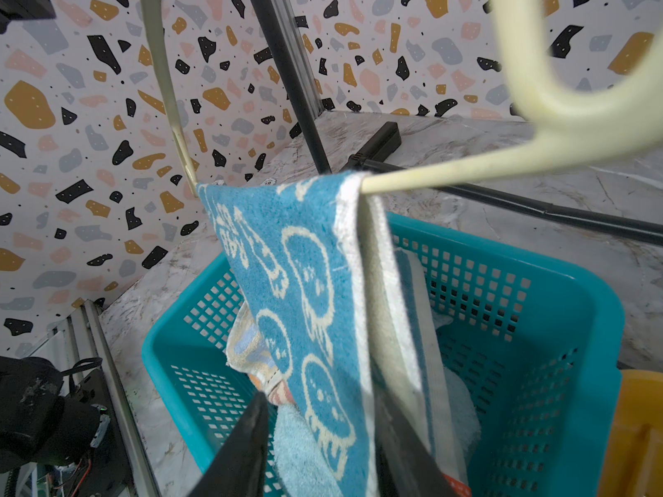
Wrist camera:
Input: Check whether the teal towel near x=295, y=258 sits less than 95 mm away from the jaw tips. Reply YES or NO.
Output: YES
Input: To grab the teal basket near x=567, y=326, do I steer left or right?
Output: right
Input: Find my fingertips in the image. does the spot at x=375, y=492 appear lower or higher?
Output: lower
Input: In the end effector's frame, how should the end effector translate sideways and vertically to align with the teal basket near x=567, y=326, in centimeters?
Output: 18 cm right, 5 cm down
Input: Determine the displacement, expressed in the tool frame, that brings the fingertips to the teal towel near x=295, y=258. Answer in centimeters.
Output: 1 cm left, 3 cm up, 4 cm forward
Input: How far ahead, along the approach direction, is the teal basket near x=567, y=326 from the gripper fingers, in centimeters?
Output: 10 cm
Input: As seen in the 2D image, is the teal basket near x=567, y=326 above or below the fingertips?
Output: above
